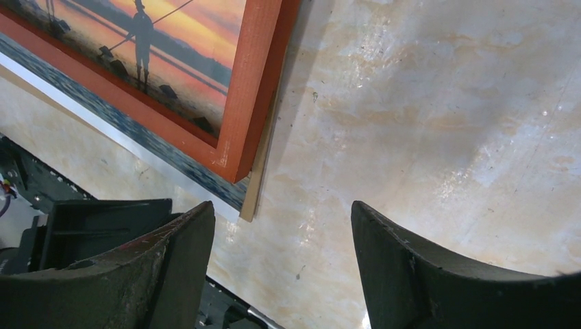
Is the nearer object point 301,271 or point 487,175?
point 487,175

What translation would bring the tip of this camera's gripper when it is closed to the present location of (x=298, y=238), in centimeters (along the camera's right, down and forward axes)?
(1.0, 3.9, 9.7)

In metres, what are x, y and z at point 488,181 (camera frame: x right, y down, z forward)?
(0.107, 0.008, 0.159)

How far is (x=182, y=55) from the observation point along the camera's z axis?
21.6 cm

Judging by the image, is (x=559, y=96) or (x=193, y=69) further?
(x=193, y=69)

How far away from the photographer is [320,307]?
0.269 metres

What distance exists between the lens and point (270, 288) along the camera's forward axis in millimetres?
293

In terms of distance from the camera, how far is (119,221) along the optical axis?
228mm

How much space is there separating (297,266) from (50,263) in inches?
7.25

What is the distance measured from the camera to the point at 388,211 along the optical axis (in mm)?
195

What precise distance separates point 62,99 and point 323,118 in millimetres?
308

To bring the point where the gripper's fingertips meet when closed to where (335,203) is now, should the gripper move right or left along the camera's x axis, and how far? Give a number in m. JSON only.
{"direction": "right", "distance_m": 0.036}

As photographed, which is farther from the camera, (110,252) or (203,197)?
(203,197)

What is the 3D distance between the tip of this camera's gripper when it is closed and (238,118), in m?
0.070

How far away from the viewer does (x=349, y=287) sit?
24.1 cm

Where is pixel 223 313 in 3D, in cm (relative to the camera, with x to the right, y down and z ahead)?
(-8.0, 17.4, 35.0)

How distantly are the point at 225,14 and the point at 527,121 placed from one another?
0.585 ft

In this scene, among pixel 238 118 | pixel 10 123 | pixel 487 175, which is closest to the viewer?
pixel 487 175

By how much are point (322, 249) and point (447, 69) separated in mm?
156

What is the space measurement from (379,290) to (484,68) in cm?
11.5

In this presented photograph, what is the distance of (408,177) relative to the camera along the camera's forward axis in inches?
7.08

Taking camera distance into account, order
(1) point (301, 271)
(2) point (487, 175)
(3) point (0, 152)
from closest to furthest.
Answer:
(2) point (487, 175) → (1) point (301, 271) → (3) point (0, 152)

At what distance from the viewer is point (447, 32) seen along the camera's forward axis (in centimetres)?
14.1

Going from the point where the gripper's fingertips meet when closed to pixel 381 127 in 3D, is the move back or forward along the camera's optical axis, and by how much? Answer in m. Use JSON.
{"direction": "forward", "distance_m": 0.026}

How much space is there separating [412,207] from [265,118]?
0.112 meters

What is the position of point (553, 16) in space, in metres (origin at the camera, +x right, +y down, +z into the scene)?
(0.109, -0.062, 0.121)

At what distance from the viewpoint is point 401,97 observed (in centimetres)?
16.3
